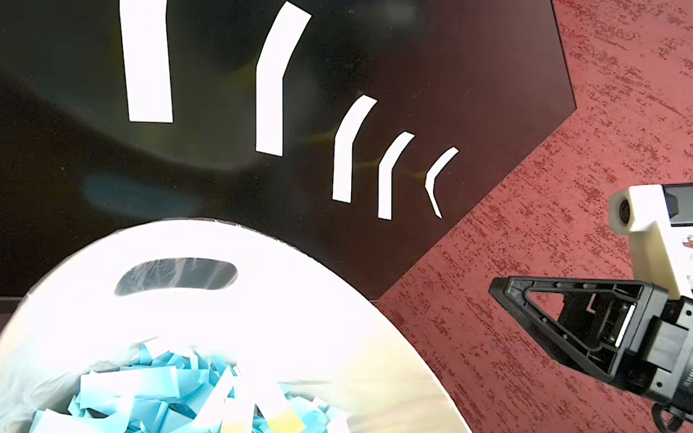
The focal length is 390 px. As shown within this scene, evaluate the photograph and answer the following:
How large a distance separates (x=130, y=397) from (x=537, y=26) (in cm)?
40.2

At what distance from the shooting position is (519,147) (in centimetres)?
50.3

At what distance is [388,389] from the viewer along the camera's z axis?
287 mm

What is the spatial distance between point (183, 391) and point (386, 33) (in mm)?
256

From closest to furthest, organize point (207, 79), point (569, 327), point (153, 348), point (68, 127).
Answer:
1. point (68, 127)
2. point (207, 79)
3. point (153, 348)
4. point (569, 327)

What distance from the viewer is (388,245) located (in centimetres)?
48.6

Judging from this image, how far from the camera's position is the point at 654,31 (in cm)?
74.9

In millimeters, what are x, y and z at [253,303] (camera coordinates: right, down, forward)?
(-73, 63, 286)

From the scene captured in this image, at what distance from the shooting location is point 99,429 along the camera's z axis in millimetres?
191

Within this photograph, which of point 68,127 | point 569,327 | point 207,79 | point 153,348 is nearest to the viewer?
point 68,127

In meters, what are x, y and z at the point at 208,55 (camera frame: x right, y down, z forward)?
(-0.071, -0.076, 0.193)

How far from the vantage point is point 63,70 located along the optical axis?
0.157 metres

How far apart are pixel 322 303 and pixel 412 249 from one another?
0.883 ft

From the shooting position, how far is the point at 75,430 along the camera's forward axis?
184 mm

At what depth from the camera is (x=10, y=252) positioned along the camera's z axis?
19.3 centimetres

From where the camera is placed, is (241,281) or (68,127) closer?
(68,127)

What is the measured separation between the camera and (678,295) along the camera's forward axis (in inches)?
11.85

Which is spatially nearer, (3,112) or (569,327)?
(3,112)

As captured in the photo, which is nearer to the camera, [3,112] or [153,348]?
[3,112]

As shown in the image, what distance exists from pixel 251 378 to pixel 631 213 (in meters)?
0.300

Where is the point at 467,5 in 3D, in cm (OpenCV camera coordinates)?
(7.8, -13.0, 28.4)

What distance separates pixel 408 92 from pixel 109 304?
24.7cm

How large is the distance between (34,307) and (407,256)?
46.9cm
